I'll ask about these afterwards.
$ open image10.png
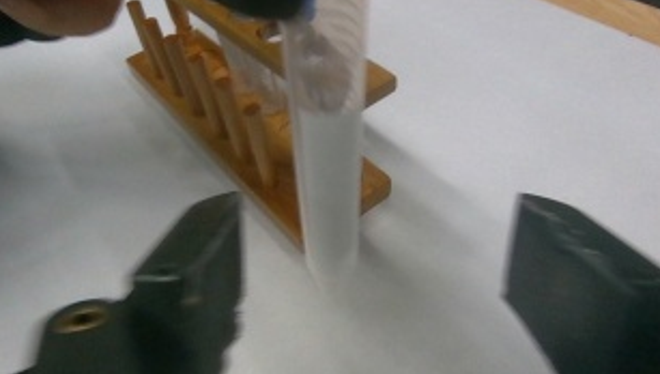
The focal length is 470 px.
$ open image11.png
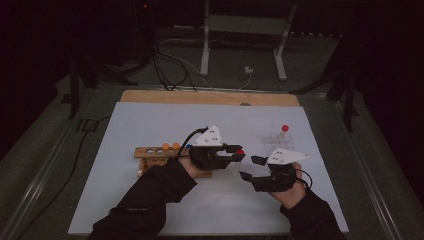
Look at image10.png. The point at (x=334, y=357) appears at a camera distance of 22.0 centimetres.
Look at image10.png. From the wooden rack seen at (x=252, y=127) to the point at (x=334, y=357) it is 12.2 centimetres.
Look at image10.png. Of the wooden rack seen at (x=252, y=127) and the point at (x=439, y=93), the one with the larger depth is the point at (x=439, y=93).
